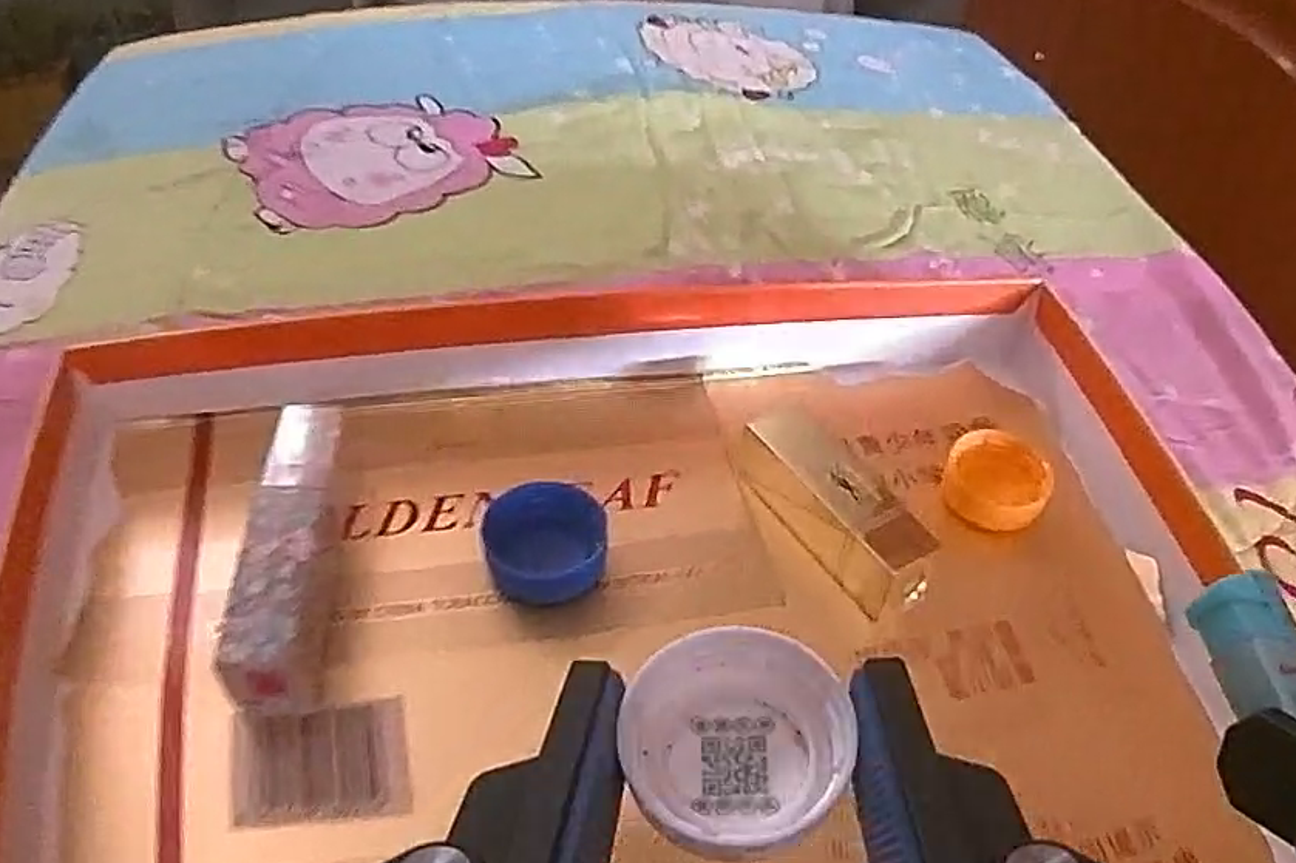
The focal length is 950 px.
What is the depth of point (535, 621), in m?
0.22
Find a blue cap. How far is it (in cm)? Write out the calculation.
Pixel: (539, 531)
Opposite edges: (481, 542), (607, 542)
Span in pixels = 607 − 481 = 126 px
Actual span ≈ 3.0 cm
Depth = focal length × actual span / span in pixels = 950 × 3.0 / 126 = 22.6 cm
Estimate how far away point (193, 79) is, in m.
0.40
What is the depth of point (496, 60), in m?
0.43
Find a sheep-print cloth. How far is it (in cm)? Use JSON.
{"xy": [481, 147], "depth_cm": 36.8}
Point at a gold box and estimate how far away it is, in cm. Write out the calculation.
Pixel: (841, 510)
Opposite edges: (752, 421), (917, 592)
Span in pixels = √((917 − 752)² + (592 − 421)²) = 238 px
Actual span ≈ 6.2 cm
Depth = focal length × actual span / span in pixels = 950 × 6.2 / 238 = 24.7 cm
